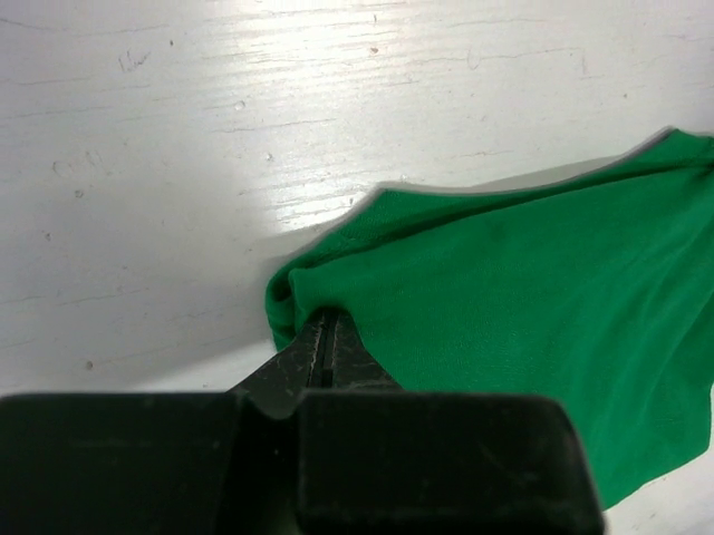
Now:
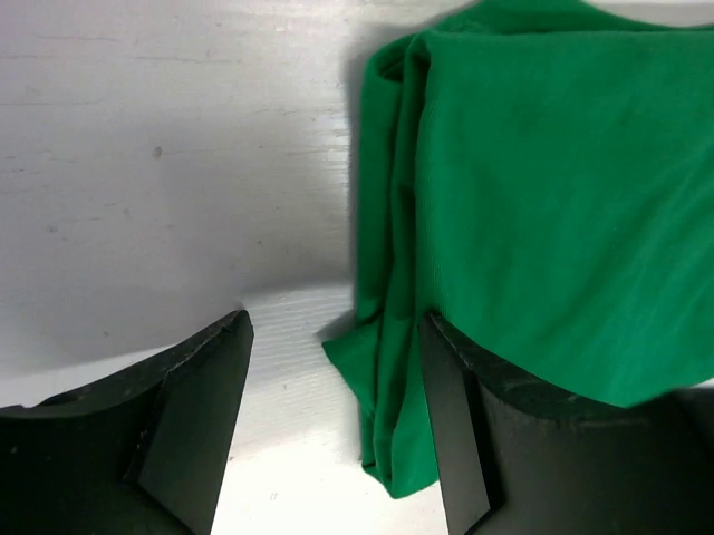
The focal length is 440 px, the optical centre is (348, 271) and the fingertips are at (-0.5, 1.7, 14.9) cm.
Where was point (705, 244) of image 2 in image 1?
[640, 347]
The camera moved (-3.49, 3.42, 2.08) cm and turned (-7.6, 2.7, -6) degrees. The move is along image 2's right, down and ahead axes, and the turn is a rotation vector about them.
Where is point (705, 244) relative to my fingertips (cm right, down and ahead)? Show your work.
Same point in image 1: (640, 347)
Lens distortion: small
With the camera's turn undone = (640, 347) rotated by (7.6, -2.7, 6) degrees = (600, 314)
Parallax in x = 600 - 705 = -105 px
Pixels from centre = 600 - 348 = 252 px
Depth = (focal length × move right - pixels from centre × move ahead) / parallax = (440 × (-3.49) - 252 × 2.08) / (-105) = (-1535.6 - 524.16) / (-105) = -2059.76 / (-105) = 19.6 cm
Right of the camera ≈ 16.2 cm
Down from the camera ≈ -1.2 cm
Offset = (right, down, depth) - fingertips = (16.2, -1.2, 19.6) - (-0.5, 1.7, 14.9) = (16.7, -2.9, 4.7) cm
Between the fingers? no
